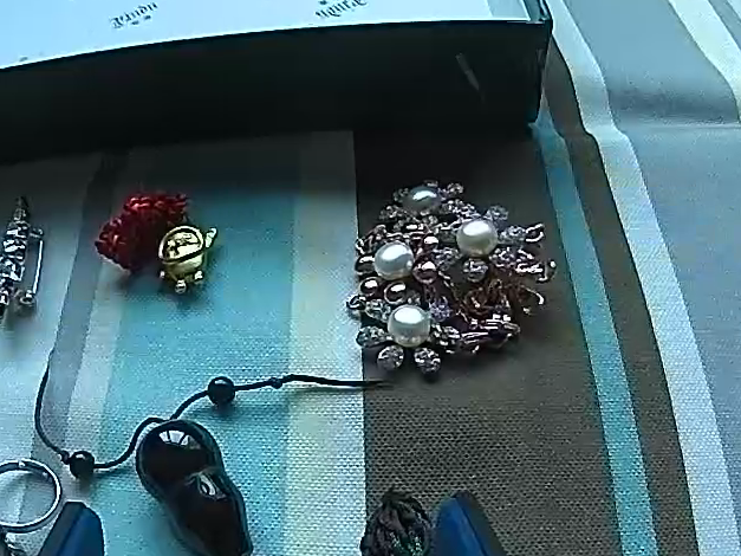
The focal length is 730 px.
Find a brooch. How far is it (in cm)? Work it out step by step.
Location: (446, 278)
Opposite edges: (352, 315), (541, 226)
Span in pixels = sqrt((541 - 352)**2 + (315 - 226)**2) = 209 px
True span ~ 4.9 cm
Distance = focal length * true span / span in pixels = 730 * 4.9 / 209 = 17.1 cm
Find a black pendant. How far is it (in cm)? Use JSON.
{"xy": [197, 497], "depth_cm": 13.3}
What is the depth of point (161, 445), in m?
0.140
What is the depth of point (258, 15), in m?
0.239
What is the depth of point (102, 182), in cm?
20.3
